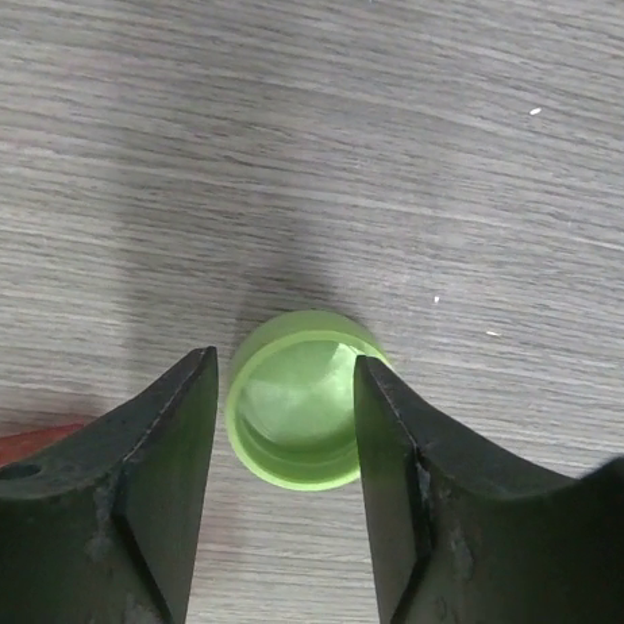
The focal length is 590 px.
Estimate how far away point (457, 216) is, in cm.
16.5
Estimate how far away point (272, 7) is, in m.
0.144
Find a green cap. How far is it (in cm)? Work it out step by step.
Position in the image: (295, 359)
Edge pixels: (280, 486), (319, 311)
Size in the image = √((319 - 280)² + (486 - 311)²) = 179 px
True size ≈ 5.1 cm
Depth = focal length × true size / size in the image = 590 × 5.1 / 179 = 16.8 cm
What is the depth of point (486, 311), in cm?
17.5
